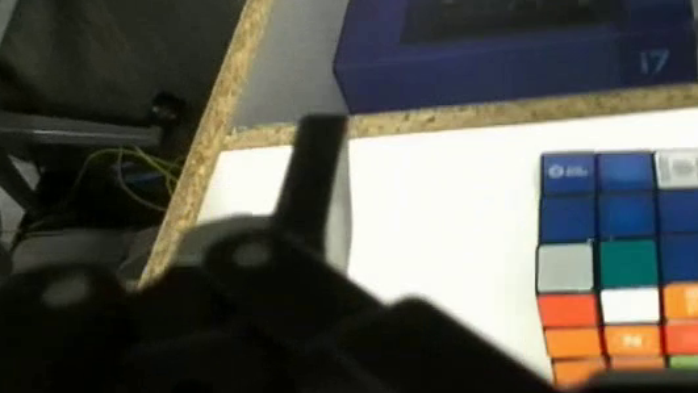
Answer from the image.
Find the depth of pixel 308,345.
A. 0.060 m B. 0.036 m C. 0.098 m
C. 0.098 m
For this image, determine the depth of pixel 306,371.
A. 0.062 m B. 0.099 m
B. 0.099 m
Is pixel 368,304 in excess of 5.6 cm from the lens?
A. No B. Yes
B. Yes
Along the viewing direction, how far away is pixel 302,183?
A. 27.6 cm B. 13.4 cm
B. 13.4 cm
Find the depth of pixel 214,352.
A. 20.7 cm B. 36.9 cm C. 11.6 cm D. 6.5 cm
C. 11.6 cm
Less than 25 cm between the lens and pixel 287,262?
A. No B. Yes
B. Yes
